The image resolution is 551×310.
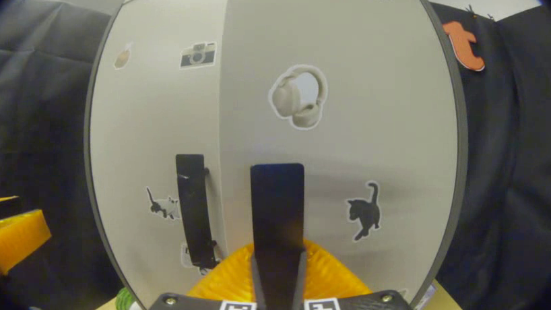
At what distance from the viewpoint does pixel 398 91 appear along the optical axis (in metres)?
0.168

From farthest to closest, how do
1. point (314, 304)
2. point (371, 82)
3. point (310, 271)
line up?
1. point (371, 82)
2. point (310, 271)
3. point (314, 304)

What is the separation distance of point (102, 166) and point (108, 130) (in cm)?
5.4

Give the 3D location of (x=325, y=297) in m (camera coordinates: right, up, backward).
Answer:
(0.022, -0.072, -0.074)

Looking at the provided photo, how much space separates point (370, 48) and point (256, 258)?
0.214m

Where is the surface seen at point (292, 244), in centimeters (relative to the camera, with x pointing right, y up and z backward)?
(1.0, -6.2, -12.1)

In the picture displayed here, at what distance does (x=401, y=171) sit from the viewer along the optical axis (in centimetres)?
17.5

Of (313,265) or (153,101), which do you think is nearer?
(313,265)

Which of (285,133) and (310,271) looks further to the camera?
(285,133)

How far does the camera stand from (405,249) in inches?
7.14

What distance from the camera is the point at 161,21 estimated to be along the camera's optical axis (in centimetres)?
19.1

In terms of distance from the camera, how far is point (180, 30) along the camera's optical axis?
0.606 ft

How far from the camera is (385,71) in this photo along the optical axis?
0.547ft

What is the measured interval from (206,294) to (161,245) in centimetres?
17.0

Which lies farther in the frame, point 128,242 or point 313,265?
point 128,242

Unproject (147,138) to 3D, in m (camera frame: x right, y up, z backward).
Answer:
(-0.134, 0.019, -0.196)

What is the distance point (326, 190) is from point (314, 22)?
17.6cm

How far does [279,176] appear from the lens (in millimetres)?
121

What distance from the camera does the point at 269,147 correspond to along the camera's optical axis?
6.95 inches

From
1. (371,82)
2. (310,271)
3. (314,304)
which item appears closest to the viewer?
(314,304)

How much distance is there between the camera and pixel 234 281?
0.296ft

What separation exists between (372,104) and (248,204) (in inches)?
5.73

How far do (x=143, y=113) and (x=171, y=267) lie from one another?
8.10 inches
